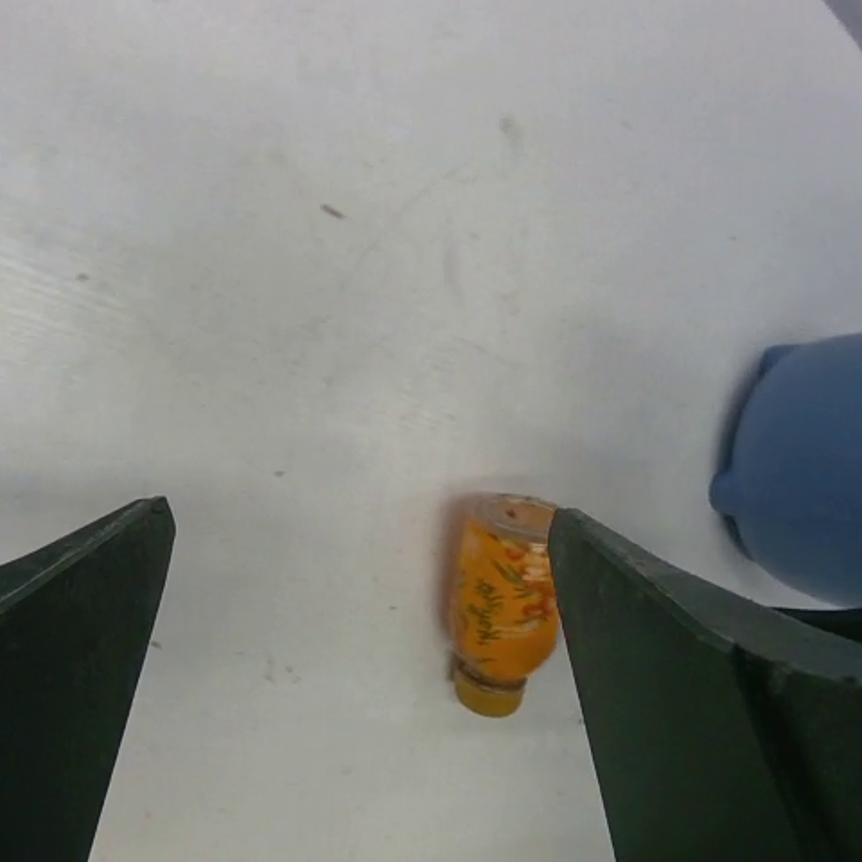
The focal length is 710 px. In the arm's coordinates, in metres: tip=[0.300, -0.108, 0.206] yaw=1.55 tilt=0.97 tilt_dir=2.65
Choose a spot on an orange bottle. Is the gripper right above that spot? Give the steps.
Orange bottle: pixel (505, 620)
Spot straight below the gripper: (133, 453)
Gap right in the image ≈ 0.169 m
Gap up in the image ≈ -0.088 m
Image right, in the arm's axes = (cos(yaw), sin(yaw)) = (cos(1.55), sin(1.55)) = (0.021, 1.000)
Image up, in the arm's axes = (-sin(yaw), cos(yaw)) = (-1.000, 0.021)
Move = gap right * image right + gap up * image up = 0.169 * (0.021, 1.000) + (-0.088) * (-1.000, 0.021) = (0.092, 0.167) m
Goal = tip + move = (0.300, -0.108) + (0.092, 0.167) = (0.392, 0.059) m
Distance to move = sqrt(0.092^2 + 0.167^2) = 0.191 m
Lined up (within 0.02 m)? 0.191 >= 0.02, so no
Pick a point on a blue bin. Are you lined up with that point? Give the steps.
Blue bin: pixel (837, 485)
Spot straight below the gripper: (133, 453)
Gap right in the image ≈ 0.413 m
Gap up in the image ≈ -0.030 m
Image right, in the arm's axes = (cos(yaw), sin(yaw)) = (cos(1.55), sin(1.55)) = (0.021, 1.000)
Image up, in the arm's axes = (-sin(yaw), cos(yaw)) = (-1.000, 0.021)
Move = gap right * image right + gap up * image up = 0.413 * (0.021, 1.000) + (-0.030) * (-1.000, 0.021) = (0.039, 0.412) m
Goal = tip + move = (0.300, -0.108) + (0.039, 0.412) = (0.339, 0.304) m
Distance to move = sqrt(0.039^2 + 0.412^2) = 0.414 m
Lined up (within 0.02 m)? 0.414 >= 0.02, so no
